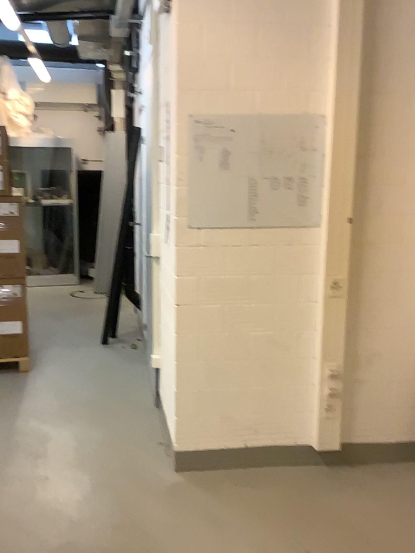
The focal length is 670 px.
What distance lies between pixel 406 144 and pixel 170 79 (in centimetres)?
122

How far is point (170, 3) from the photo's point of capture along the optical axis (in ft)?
10.2

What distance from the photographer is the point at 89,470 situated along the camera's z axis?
137 inches

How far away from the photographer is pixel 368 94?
10.9ft

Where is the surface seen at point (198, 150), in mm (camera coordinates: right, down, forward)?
(-41, -606, 3232)

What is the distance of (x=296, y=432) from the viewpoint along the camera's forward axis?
3569 mm

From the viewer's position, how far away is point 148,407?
14.5 feet

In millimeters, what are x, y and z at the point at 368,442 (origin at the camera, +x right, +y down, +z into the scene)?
(872, 899, 3646)

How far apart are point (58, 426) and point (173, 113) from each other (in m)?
2.05

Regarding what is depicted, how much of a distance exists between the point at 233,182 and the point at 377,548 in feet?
5.81

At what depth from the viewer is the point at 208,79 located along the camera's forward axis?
318 cm

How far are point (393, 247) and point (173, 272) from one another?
114cm

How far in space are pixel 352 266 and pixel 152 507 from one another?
156cm

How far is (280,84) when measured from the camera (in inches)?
128

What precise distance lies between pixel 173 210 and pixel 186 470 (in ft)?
4.42

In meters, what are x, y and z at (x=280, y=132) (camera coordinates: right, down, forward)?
(0.35, -0.70, 3.28)

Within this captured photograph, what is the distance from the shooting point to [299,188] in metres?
3.34

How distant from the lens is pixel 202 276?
10.9 feet
